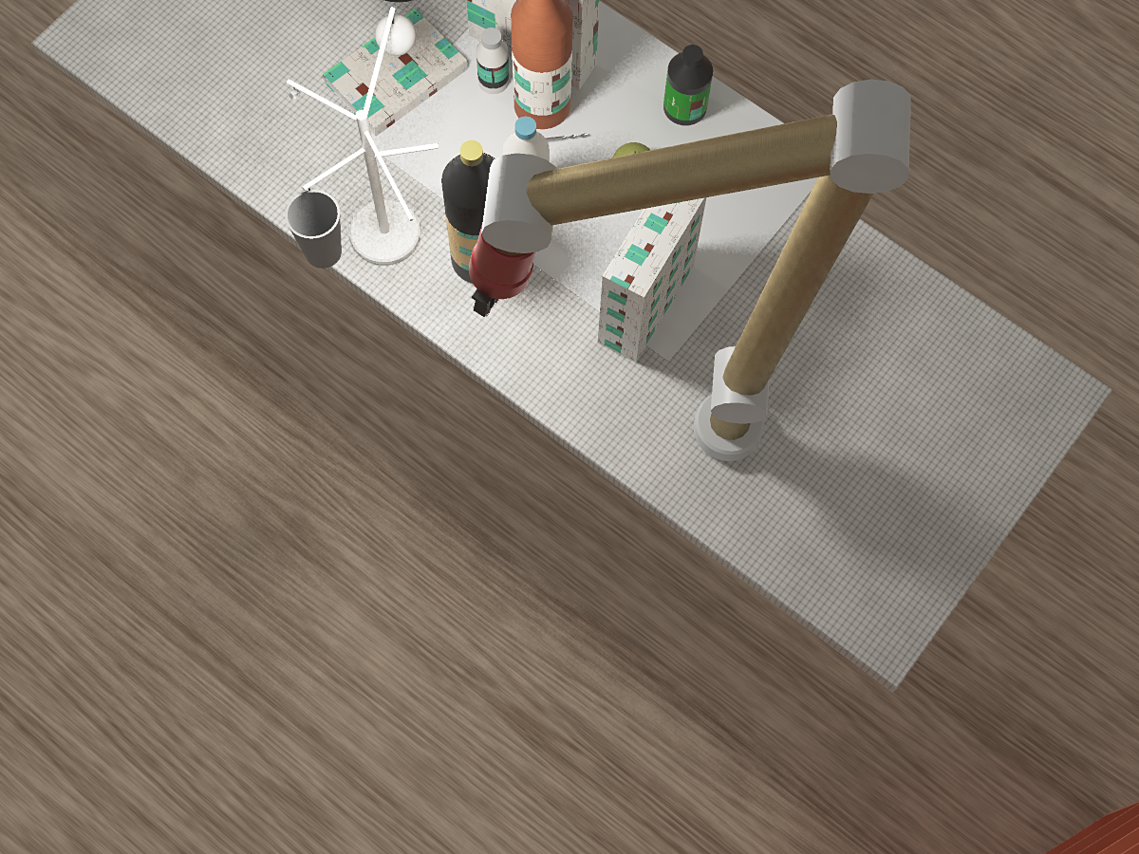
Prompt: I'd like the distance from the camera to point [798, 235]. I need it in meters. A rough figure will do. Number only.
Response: 1.7

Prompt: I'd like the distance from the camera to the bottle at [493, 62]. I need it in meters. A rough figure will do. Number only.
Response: 2.4

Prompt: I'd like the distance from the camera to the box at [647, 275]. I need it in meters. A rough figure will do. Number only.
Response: 2.1

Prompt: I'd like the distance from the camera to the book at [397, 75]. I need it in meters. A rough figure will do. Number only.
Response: 2.5

